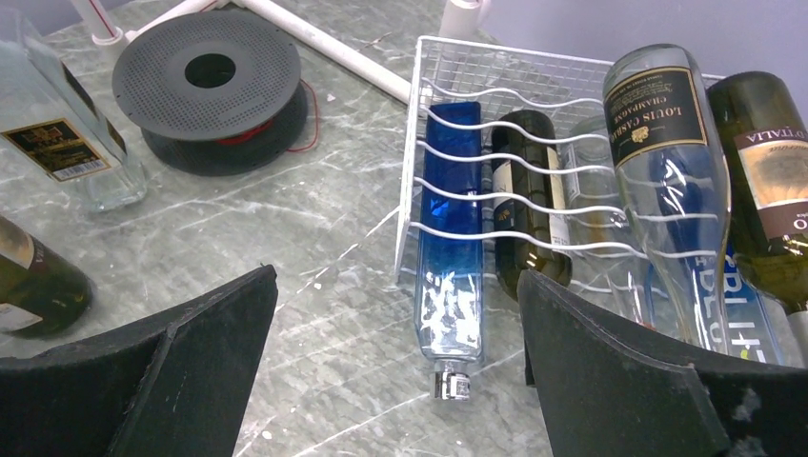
Question: Seen from the camera, does reaching the pale label at (557, 228) from its right put the hand between the brown label at (772, 181) and the pale label at (557, 228)?
Answer: Yes

Question: If the pale label at (557, 228) were exchanged with the brown label at (772, 181), would the pale label at (557, 228) have to travel rightward in the camera's view?
Answer: Yes

Question: With x increasing rightward, is the step dx from the black label at (657, 114) to the image centre positive?
Answer: No

